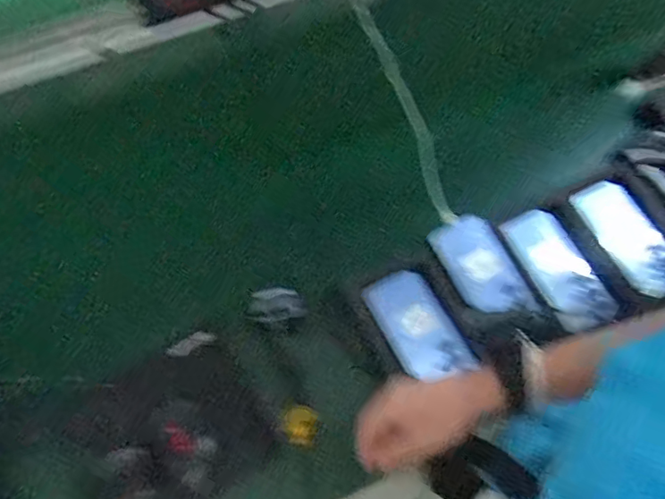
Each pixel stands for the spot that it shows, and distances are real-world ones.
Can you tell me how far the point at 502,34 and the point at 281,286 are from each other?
0.531m

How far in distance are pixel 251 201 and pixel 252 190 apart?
0.014 m

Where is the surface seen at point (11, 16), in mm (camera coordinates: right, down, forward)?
(-564, -408, 884)

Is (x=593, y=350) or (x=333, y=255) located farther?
(x=333, y=255)

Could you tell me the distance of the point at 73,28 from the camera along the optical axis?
0.871 m

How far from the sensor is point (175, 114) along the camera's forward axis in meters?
0.720

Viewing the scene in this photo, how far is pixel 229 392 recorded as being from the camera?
659 millimetres

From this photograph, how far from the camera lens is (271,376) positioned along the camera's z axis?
0.663m

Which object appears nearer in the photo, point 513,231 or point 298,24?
point 298,24

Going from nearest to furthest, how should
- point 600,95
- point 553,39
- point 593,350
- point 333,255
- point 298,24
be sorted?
point 593,350 → point 298,24 → point 333,255 → point 553,39 → point 600,95

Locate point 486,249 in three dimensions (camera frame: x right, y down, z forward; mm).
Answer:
(214, 0, 736)

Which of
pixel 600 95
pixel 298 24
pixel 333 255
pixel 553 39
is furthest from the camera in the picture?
pixel 600 95

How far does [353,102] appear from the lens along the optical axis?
0.655 meters

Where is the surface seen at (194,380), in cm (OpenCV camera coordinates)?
(-17.2, 16.2, 65.8)

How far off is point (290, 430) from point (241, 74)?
45.0 cm

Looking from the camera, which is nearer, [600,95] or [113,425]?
[113,425]

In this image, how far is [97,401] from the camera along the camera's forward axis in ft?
2.089

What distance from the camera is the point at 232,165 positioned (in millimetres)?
696

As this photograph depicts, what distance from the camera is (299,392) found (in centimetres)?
66.4

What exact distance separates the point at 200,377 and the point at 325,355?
0.519 feet

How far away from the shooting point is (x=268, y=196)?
68.9 cm

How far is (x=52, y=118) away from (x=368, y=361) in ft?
1.865

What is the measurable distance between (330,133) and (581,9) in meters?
0.417
